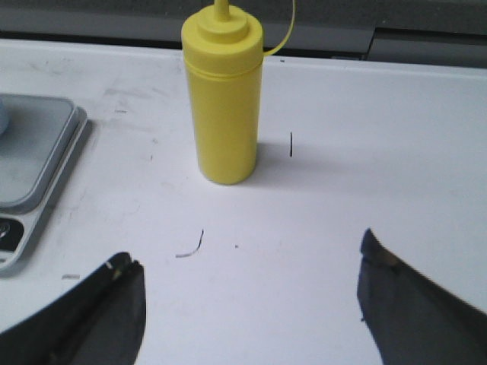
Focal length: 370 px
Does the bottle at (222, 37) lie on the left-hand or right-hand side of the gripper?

Left!

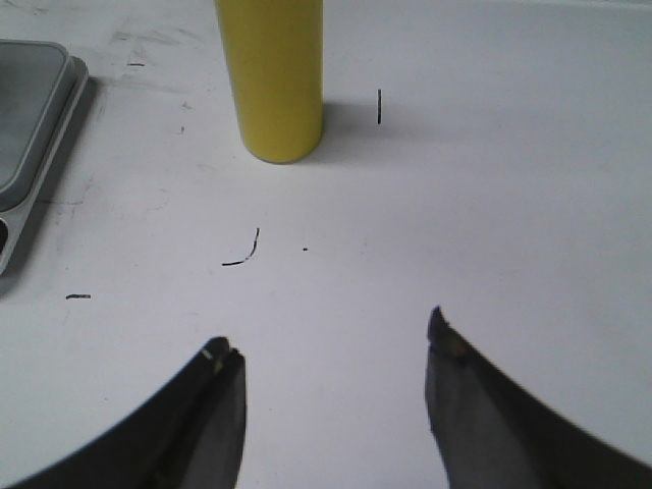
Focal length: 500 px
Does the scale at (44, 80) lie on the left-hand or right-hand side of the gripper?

Left!

